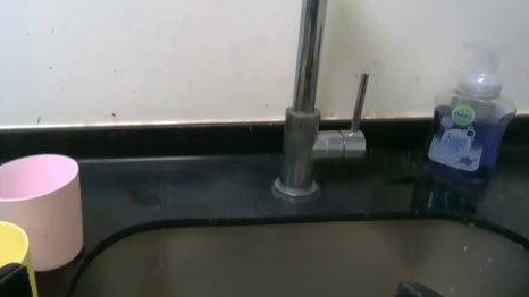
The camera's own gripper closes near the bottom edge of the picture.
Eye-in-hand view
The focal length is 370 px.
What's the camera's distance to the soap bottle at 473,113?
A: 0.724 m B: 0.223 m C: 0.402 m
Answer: C: 0.402 m
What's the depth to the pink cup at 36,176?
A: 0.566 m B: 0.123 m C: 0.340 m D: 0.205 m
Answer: C: 0.340 m
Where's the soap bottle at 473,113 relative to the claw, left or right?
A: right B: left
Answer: A: right
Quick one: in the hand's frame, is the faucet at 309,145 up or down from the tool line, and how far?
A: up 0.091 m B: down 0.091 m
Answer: B: down 0.091 m
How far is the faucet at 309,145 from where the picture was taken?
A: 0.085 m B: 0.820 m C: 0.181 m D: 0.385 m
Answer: D: 0.385 m
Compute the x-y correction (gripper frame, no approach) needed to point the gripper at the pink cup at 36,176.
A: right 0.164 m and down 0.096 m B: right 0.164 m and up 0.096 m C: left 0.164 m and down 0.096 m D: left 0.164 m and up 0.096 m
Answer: C: left 0.164 m and down 0.096 m
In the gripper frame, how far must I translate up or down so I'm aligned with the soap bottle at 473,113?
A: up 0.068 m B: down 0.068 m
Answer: B: down 0.068 m
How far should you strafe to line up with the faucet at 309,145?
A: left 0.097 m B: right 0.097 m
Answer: B: right 0.097 m
